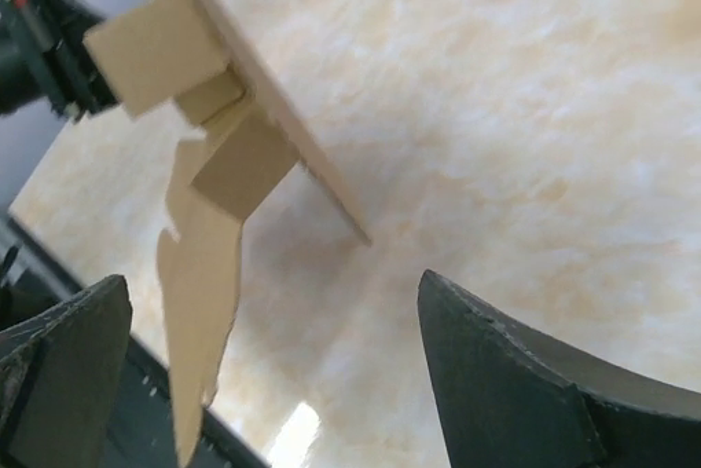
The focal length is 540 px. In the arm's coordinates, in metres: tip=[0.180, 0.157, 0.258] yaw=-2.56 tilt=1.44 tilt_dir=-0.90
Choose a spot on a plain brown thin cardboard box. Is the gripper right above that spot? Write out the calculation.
Plain brown thin cardboard box: at (176, 48)
Spot straight below the gripper: (490, 423)
Error right in the image ≈ -0.045 m
Error up in the image ≈ 0.111 m
Image right, in the arm's axes = (cos(yaw), sin(yaw)) = (cos(-2.56), sin(-2.56)) = (-0.836, -0.549)
Image up, in the arm's axes = (-sin(yaw), cos(yaw)) = (0.549, -0.836)
Move = error right × image right + error up × image up = -0.045 × (-0.836, -0.549) + 0.111 × (0.549, -0.836) = (0.099, -0.068) m
Target = tip + move = (0.180, 0.157) + (0.099, -0.068) = (0.279, 0.089) m
Distance to move = √(0.099² + (-0.068)²) = 0.120 m
Lined up (within 0.02 m)? 0.120 ≥ 0.02, so no
